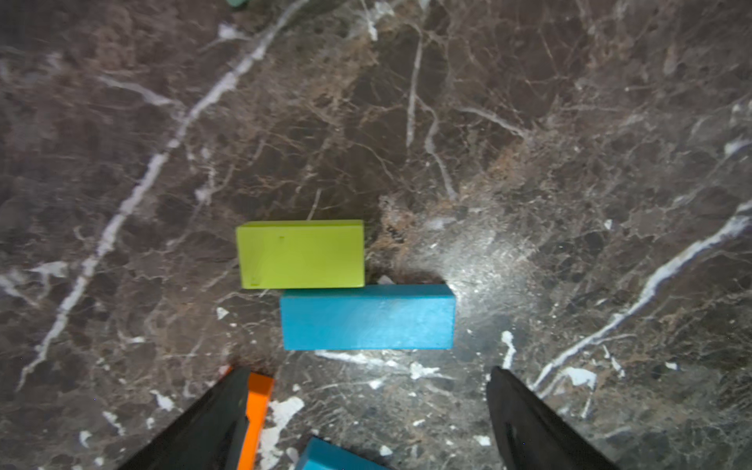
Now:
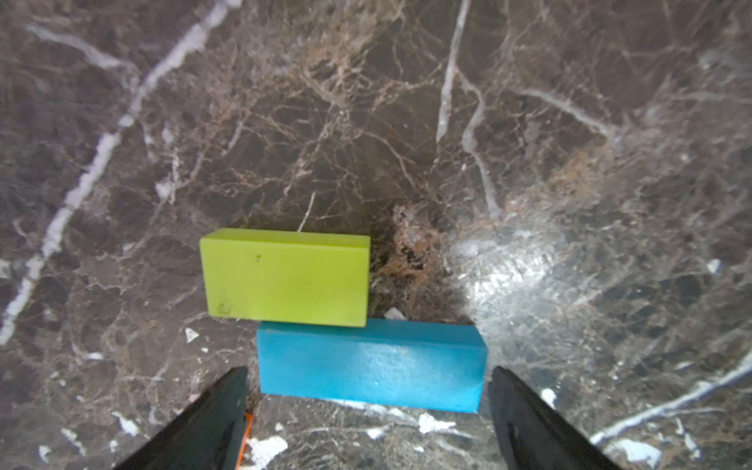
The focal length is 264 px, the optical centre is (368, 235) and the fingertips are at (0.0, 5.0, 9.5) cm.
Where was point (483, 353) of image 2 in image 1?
[453, 302]
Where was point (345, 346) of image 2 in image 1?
[349, 304]
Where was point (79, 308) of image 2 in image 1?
[126, 298]
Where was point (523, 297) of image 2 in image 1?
[479, 258]
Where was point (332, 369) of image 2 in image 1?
[340, 324]
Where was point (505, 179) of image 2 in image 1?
[458, 171]
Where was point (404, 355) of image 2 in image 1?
[394, 307]
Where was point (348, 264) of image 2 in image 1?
[350, 238]
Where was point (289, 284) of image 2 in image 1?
[305, 257]
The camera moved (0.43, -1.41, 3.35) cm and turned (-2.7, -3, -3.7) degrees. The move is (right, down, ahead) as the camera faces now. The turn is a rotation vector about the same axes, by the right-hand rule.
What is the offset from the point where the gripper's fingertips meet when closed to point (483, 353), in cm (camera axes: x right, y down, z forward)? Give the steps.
In image 1: (453, 302)
Lens distortion: small
Corrected for the turn = (453, 302) rotated by (2.7, 3, 3.7) degrees = (463, 296)
Shift in y = 296 - 353 = -57 px
Pixels from centre = 296 - 235 = 61 px
Depth = (focal length × move down - pixels from centre × move ahead) / shift = (264 × (-1.41) - 61 × 3.35) / (-57) = (-372.24 - 204.35) / (-57) = -576.59 / (-57) = 10.1 cm
Right of the camera ≈ 4.4 cm
Down from the camera ≈ 4.2 cm
From the fingertips = (right, down, depth) - fingertips = (4.4, 4.2, 10.1) - (0.0, 5.0, 9.5) = (4.4, -0.8, 0.6) cm
Between the fingers? maybe
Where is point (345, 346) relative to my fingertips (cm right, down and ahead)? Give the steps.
In image 1: (349, 304)
Lens distortion: small
Corrected for the turn = (349, 304) rotated by (2.7, 3, 3.7) degrees = (359, 290)
Shift in y = 290 - 346 = -56 px
Pixels from centre = 290 - 235 = 55 px
Depth = (focal length × move down - pixels from centre × move ahead) / shift = (264 × (-1.41) - 55 × 3.35) / (-56) = (-372.24 - 184.25) / (-56) = -556.49 / (-56) = 9.9 cm
Right of the camera ≈ -0.8 cm
Down from the camera ≈ 3.9 cm
From the fingertips = (right, down, depth) - fingertips = (-0.8, 3.9, 9.9) - (0.0, 5.0, 9.5) = (-0.8, -1.1, 0.4) cm
Between the fingers? maybe
